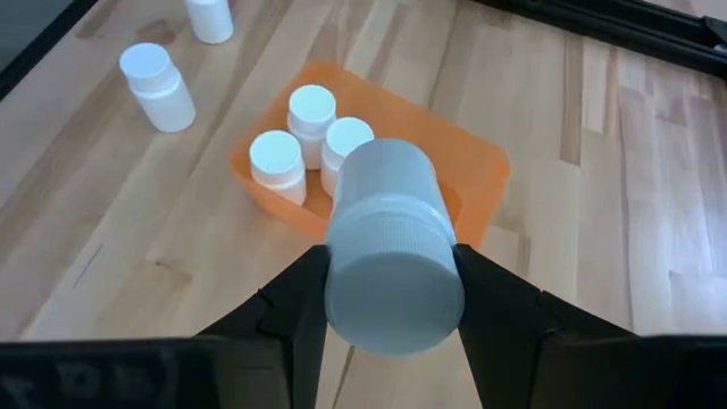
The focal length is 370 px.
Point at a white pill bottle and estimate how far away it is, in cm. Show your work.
Location: (394, 290)
Endpoints: (328, 247), (452, 247)
Size in pixels = 452 - 328 = 124 px
Actual size ≈ 3.3 cm
Distance from the camera = focal length * actual size / size in pixels = 370 * 3.3 / 124 = 9.8 cm
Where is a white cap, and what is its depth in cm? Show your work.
Location: (276, 158)
Endpoints: (270, 130), (280, 183)
Size in pixels = sqrt((280 - 270)^2 + (183 - 130)^2) = 54 px
Actual size ≈ 3.9 cm
Distance from the camera = focal length * actual size / size in pixels = 370 * 3.9 / 54 = 26.7 cm
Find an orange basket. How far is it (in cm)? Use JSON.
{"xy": [468, 159], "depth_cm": 31.4}
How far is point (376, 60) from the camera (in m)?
0.403
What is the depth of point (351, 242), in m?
0.096
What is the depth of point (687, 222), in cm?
36.1
